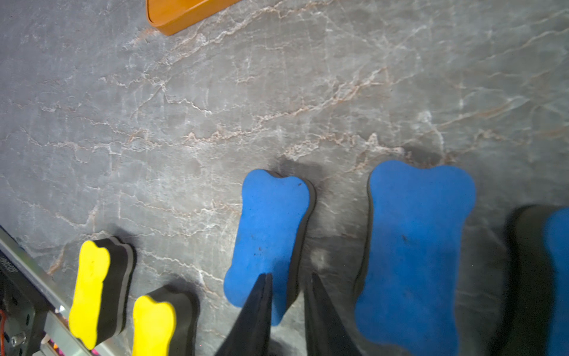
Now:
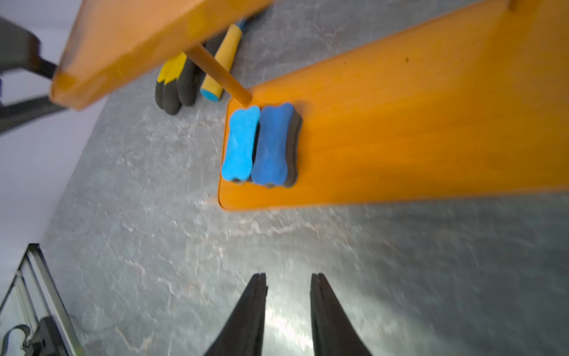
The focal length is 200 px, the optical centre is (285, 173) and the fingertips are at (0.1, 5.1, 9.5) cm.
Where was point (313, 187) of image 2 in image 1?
out of view
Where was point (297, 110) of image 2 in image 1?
out of view
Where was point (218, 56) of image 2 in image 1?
out of view
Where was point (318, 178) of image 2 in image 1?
out of view
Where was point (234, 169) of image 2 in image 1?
out of view
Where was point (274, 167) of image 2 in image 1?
out of view
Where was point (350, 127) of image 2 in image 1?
out of view
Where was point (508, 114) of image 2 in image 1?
out of view
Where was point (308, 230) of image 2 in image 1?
[266, 15]
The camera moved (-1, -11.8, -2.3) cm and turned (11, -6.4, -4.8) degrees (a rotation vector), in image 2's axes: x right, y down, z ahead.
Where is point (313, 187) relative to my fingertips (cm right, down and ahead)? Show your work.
Same point in image 1: out of view, so can't triangulate
Depth by eye ≈ 17.3 cm
Right of the camera = (x - centre x) * depth / focal length = (313 - 285) * 17.3 / 200 = 2.4 cm
Down from the camera = (y - centre y) * depth / focal length = (187 - 173) * 17.3 / 200 = 1.2 cm
Offset = (right, down, depth) - fingertips = (2.4, 1.2, 17.3) - (0.1, 5.1, 9.5) = (2.3, -3.9, 7.8) cm
Would the fingertips close on that exact spot? no
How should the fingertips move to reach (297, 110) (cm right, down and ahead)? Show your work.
Same point in image 1: out of view, so can't triangulate
Depth by eye ≈ 20.3 cm
Right of the camera ≈ 1.2 cm
Down from the camera ≈ -5.9 cm
Offset = (right, down, depth) - fingertips = (1.2, -5.9, 20.3) - (0.1, 5.1, 9.5) = (1.1, -11.0, 10.8) cm
Would the fingertips close on that exact spot? no
